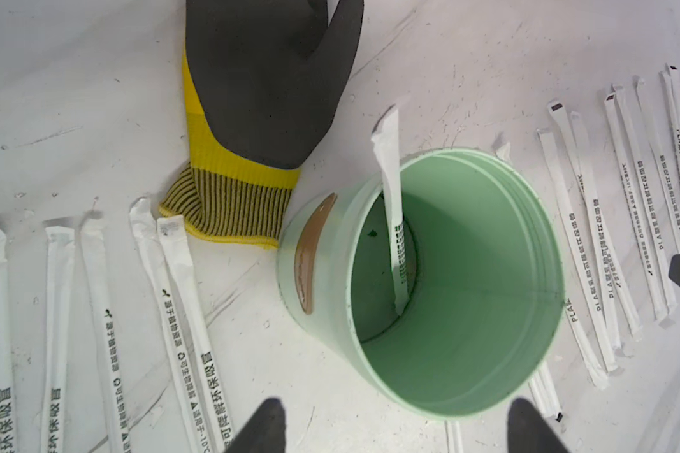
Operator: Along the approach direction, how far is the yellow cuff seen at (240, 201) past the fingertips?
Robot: The gripper's remaining advance to be level with the yellow cuff seen at (240, 201) is 182 mm.
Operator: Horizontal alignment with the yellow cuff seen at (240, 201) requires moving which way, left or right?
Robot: The yellow cuff seen at (240, 201) is positioned to the gripper's left.
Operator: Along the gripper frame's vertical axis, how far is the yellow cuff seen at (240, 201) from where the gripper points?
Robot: For the arm to point straight at the yellow cuff seen at (240, 201), its up/down shift in the end effector's frame is 50 mm down.
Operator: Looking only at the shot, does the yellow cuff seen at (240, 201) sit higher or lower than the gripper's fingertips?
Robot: In the shot, the yellow cuff seen at (240, 201) appears higher than the gripper's fingertips.
